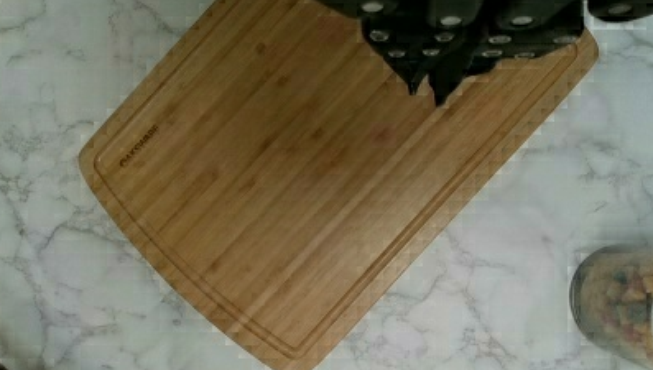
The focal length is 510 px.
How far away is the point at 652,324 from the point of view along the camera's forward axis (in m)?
0.321

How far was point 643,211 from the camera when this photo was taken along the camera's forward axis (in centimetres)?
45.2

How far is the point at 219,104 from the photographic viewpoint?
0.481 m

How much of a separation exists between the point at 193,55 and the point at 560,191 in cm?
36.4

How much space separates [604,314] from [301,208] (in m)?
0.261

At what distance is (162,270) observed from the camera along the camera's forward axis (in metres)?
0.478

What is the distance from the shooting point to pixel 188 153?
481 mm

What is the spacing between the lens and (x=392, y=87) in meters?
0.469

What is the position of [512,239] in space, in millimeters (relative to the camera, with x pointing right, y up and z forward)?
(170, -50, 463)

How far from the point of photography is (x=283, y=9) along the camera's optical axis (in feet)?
1.582

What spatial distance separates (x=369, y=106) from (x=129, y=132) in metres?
0.230

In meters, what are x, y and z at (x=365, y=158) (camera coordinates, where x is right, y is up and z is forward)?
(0.036, 0.024, 0.467)

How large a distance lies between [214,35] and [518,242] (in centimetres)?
34.4

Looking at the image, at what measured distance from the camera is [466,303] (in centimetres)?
46.4

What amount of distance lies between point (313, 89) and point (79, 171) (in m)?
0.244

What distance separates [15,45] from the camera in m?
0.516

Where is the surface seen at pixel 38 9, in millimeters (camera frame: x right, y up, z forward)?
(-291, 178, 517)

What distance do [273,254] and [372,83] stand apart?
0.183 m
